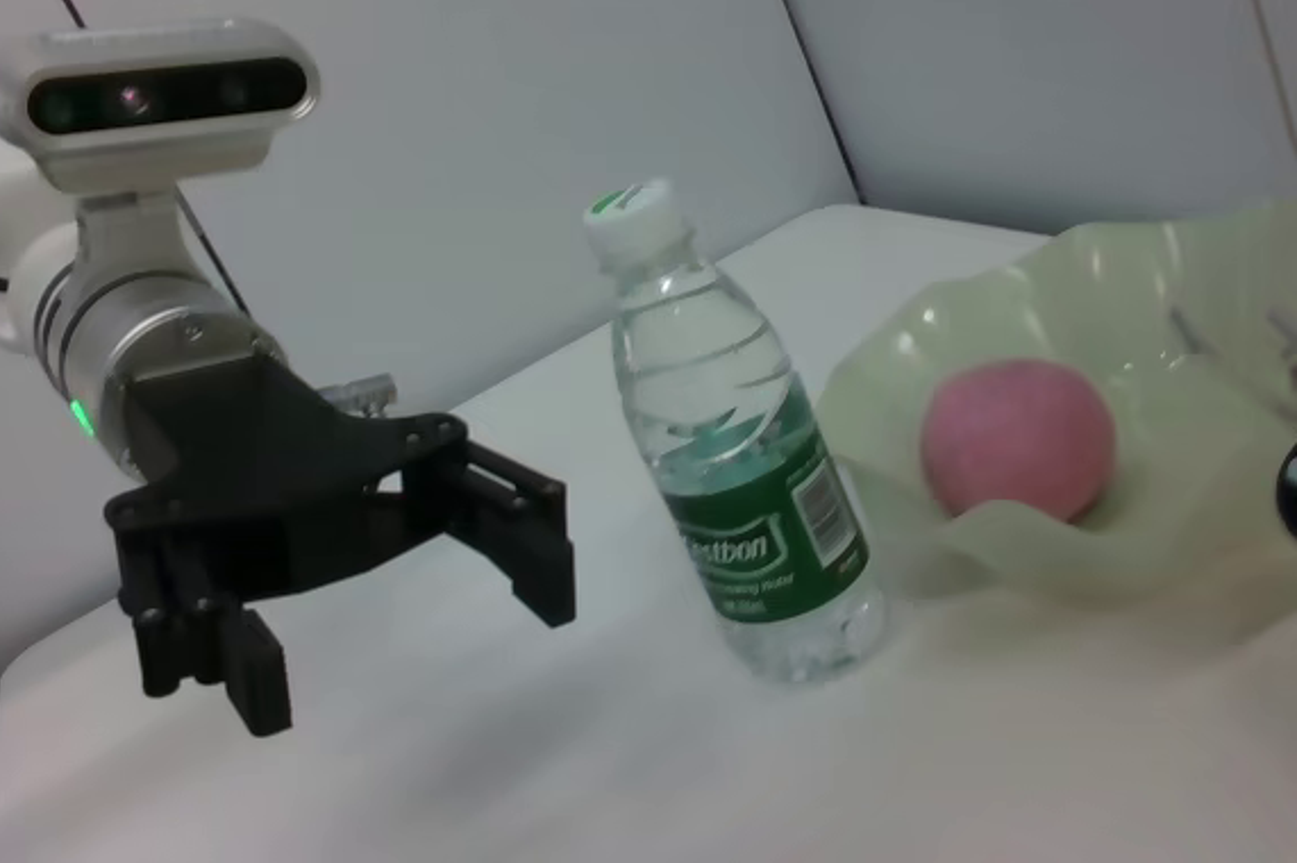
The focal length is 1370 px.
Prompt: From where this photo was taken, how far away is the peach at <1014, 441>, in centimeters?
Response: About 47.0cm.

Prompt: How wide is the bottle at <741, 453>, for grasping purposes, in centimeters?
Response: Close to 5.8cm.

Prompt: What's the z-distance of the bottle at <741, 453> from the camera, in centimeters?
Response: About 44.5cm from the camera.

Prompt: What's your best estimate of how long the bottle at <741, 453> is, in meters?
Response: It's 0.183m long.

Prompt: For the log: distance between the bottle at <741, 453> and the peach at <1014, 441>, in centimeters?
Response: I get 9.9cm.

